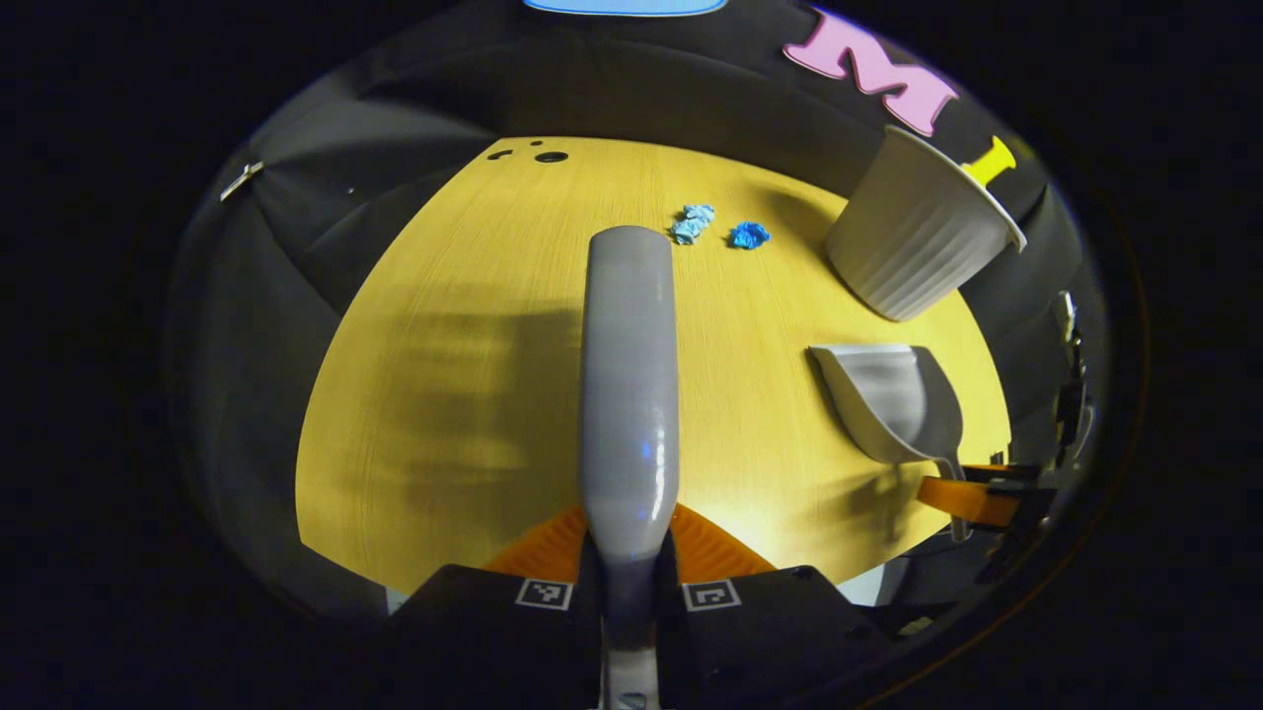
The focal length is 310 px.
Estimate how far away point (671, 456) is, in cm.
10.0
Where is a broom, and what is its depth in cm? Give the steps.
Position in the image: (630, 385)
Edges: (579, 467), (678, 467)
Span in pixels = 678 - 579 = 99 px
Real span ≈ 3.3 cm
Distance from the camera = focal length · real span / span in pixels = 310 · 3.3 / 99 = 10.3 cm
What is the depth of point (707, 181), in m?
0.414
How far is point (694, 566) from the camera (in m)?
0.080
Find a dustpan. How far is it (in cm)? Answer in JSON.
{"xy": [893, 399], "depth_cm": 25.3}
